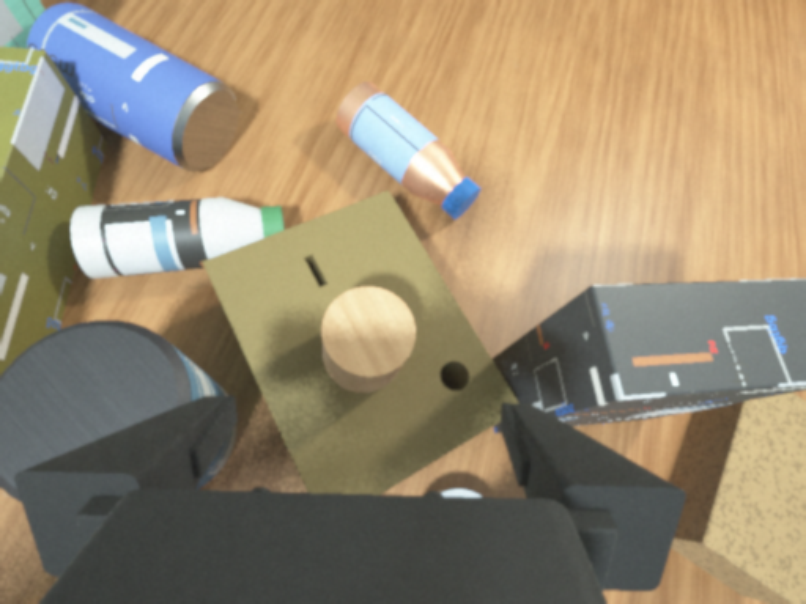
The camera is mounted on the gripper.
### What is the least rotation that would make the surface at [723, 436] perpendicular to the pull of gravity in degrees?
90 deg

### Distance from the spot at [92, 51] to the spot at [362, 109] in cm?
18cm

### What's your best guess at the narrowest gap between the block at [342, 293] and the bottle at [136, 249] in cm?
1cm

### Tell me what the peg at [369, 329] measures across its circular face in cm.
4cm

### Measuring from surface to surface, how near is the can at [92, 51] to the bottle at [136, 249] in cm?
3cm

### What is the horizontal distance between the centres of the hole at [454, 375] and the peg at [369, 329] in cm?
5cm

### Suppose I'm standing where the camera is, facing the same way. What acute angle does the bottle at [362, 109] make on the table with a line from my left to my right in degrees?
43 deg

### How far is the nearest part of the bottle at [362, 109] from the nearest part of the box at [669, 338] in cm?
11cm

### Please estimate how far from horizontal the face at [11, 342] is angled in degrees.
90 deg

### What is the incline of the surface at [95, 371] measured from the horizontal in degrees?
0 deg

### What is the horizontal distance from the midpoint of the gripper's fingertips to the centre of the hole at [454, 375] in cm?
6cm

